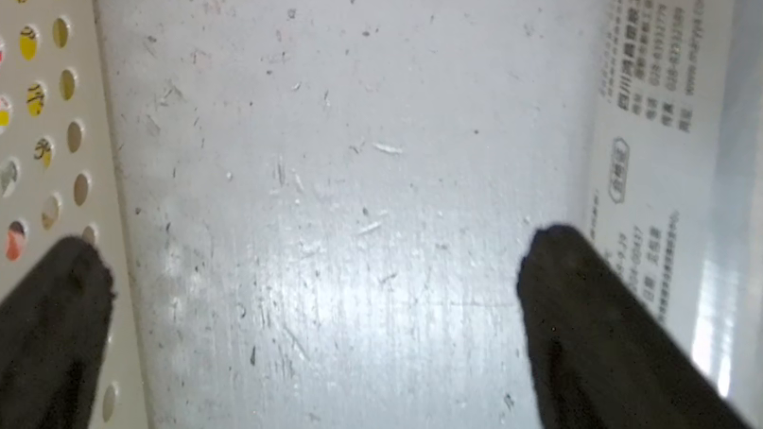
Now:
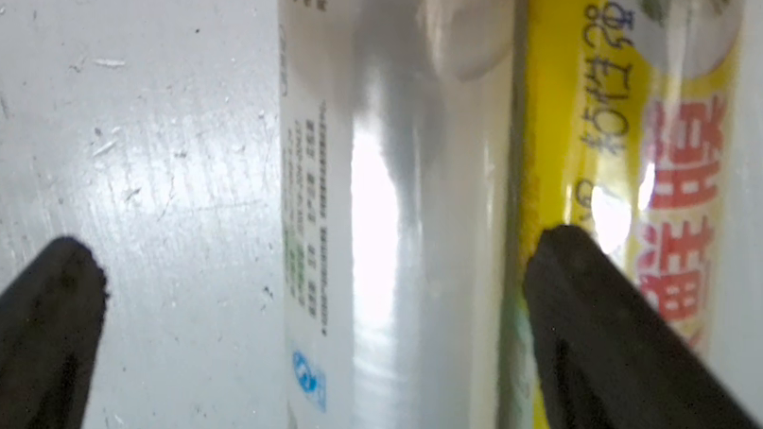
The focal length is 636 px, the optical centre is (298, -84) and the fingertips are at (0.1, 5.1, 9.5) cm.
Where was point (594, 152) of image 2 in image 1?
out of view
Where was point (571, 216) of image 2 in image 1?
out of view
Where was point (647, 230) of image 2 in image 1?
out of view
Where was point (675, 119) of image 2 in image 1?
out of view
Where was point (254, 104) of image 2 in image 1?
[522, 209]
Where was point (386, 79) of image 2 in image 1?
[744, 200]
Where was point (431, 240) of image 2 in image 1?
out of view
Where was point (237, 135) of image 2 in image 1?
[500, 236]
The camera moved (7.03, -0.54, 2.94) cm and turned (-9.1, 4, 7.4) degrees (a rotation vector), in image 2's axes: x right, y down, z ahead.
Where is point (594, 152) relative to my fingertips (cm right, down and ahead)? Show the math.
Same point in image 1: out of view, so can't triangulate
Estimated depth ≈ 12.1 cm
Right of the camera ≈ 5.6 cm
Down from the camera ≈ 4.2 cm
Offset = (right, down, depth) - fingertips = (5.6, 4.2, 12.1) - (0.1, 5.1, 9.5) = (5.5, -0.9, 2.6) cm
Is that point where the fingertips would close? no
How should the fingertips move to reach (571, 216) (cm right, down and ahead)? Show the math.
Same point in image 1: out of view, so can't triangulate
Estimated depth ≈ 12.6 cm
Right of the camera ≈ 5.4 cm
Down from the camera ≈ 5.6 cm
Offset = (right, down, depth) - fingertips = (5.4, 5.6, 12.6) - (0.1, 5.1, 9.5) = (5.3, 0.5, 3.1) cm
Is that point where the fingertips would close? no
